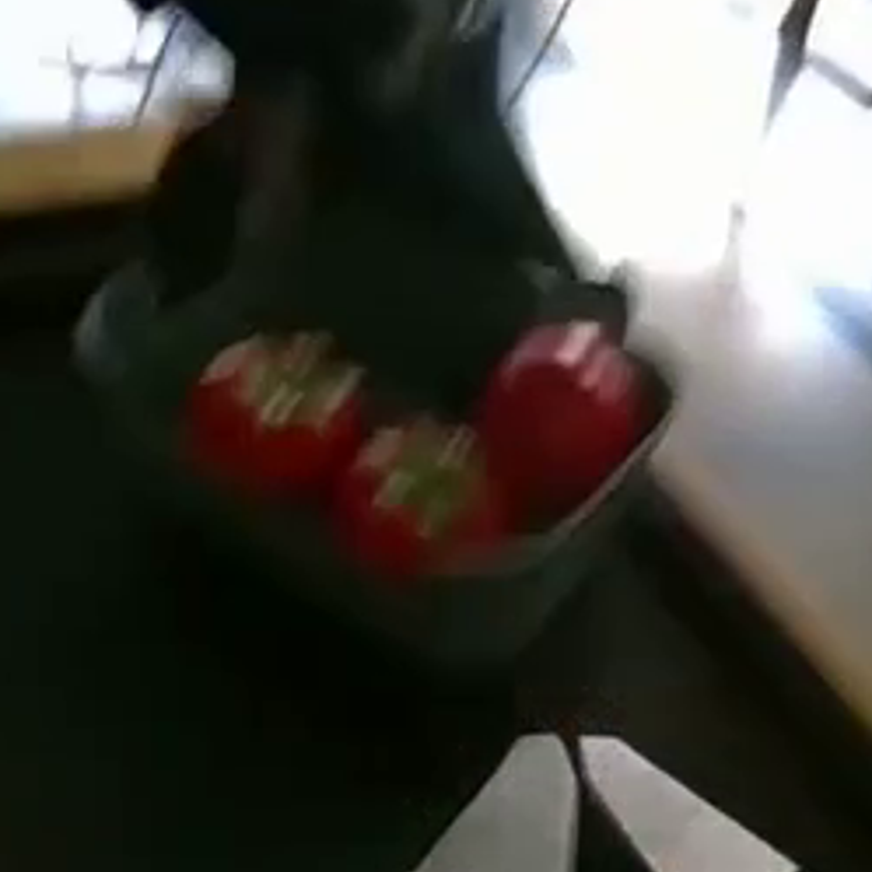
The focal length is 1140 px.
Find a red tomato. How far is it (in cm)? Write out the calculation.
Pixel: (414, 495)
Endpoints: (338, 527), (484, 469)
Size in the image = sqrt((484 - 338)**2 + (527 - 469)**2) = 157 px
Real size ~ 5.5 cm
Depth = focal length * real size / size in the image = 1140 * 5.5 / 157 = 39.9 cm
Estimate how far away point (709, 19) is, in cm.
315.5
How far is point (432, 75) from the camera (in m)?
0.34
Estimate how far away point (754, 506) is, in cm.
181.5
